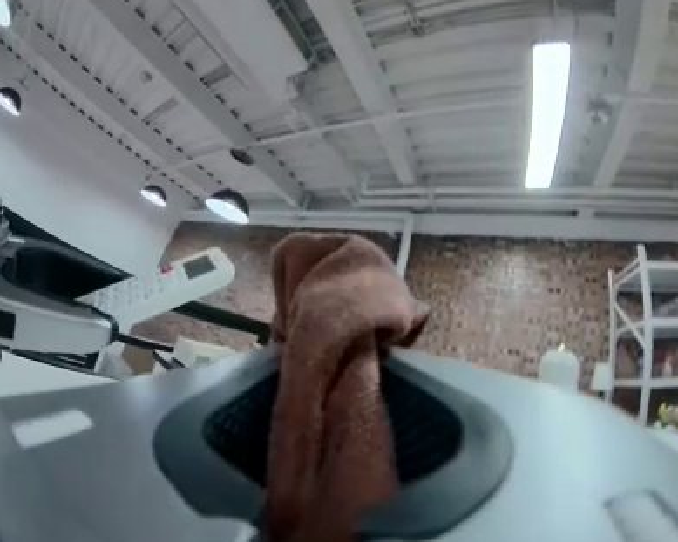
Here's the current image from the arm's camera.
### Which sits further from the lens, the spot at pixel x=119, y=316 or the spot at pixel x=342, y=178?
the spot at pixel x=342, y=178

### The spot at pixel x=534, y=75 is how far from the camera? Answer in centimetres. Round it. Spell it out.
ninety-one centimetres

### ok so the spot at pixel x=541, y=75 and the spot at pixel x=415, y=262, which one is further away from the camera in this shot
the spot at pixel x=415, y=262

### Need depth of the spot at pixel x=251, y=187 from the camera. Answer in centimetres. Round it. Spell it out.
four hundred twenty-six centimetres

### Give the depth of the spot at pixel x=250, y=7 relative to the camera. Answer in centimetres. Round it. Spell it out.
one hundred twelve centimetres

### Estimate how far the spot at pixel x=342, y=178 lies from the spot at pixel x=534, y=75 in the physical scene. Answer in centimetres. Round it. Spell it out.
two hundred seventeen centimetres

